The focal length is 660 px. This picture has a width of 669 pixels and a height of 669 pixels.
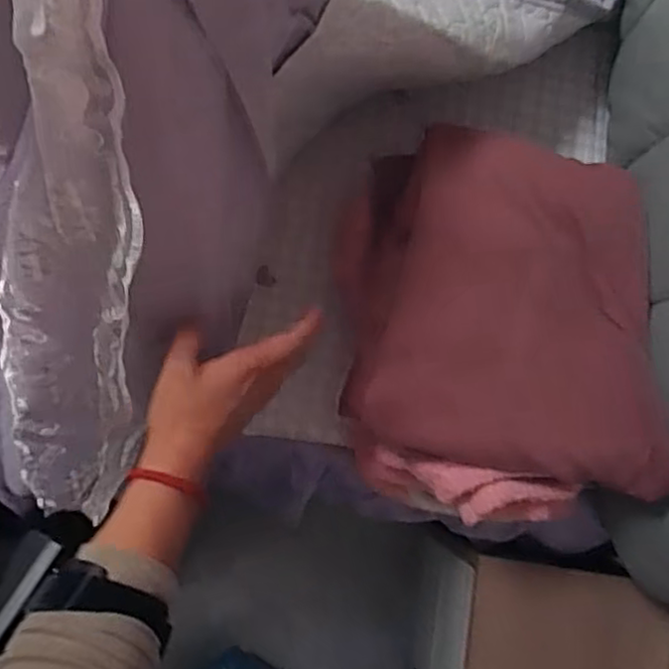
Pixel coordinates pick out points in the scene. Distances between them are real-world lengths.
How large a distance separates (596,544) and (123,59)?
0.699 m

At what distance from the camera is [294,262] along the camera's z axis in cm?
74.0

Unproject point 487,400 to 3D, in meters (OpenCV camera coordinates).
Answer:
(0.124, 0.053, 0.531)

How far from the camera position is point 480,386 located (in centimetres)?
53.3

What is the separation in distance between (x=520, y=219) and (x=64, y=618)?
44.6cm

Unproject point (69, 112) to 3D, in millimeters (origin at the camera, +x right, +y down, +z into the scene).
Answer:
(-136, -114, 340)

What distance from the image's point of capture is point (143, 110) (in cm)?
35.3

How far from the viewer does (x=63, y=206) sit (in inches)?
15.45

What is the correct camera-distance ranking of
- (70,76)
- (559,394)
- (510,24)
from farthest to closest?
(510,24), (559,394), (70,76)

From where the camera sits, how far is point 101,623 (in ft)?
1.201

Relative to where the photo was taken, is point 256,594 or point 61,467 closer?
point 61,467

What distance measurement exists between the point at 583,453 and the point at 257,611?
1.033m

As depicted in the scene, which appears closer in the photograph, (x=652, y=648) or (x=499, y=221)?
(x=499, y=221)

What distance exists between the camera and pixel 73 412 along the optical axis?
1.930ft

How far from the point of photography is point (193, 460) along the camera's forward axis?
1.448 feet

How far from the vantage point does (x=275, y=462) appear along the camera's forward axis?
0.716 metres

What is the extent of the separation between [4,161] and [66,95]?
0.260ft

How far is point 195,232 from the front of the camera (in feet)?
1.450

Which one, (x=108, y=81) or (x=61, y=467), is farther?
(x=61, y=467)

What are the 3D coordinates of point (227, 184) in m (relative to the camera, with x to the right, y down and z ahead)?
(-0.072, -0.101, 0.445)

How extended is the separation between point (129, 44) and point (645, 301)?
480mm

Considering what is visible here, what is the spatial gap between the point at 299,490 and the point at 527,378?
316 mm

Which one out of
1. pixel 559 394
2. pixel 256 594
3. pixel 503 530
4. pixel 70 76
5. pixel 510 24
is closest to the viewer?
pixel 70 76
